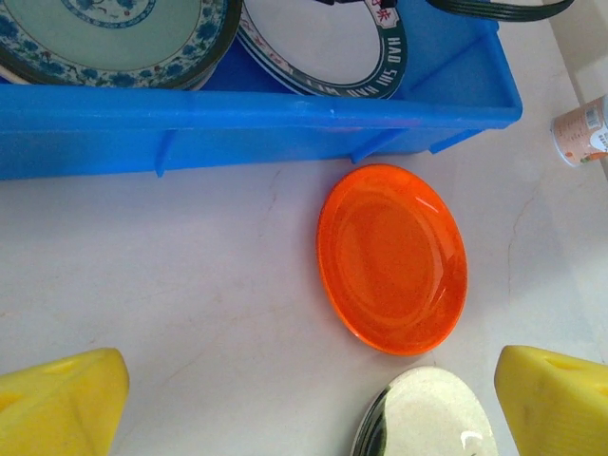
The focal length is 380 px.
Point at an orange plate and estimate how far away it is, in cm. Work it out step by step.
Position in the image: (391, 249)
Edges: (358, 169), (426, 351)
Apparent span = √((426 − 358)² + (351 − 169)²) = 194 px
Actual span ≈ 14.9 cm
Distance = focal length × actual span / apparent span = 380 × 14.9 / 194 = 29.2 cm
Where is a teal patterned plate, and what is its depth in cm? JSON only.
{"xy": [100, 43], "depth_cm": 21.1}
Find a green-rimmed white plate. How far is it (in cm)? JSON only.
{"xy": [340, 49], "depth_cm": 31.2}
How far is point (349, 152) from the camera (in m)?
0.29
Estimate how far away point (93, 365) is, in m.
0.08
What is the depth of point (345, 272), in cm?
27.9
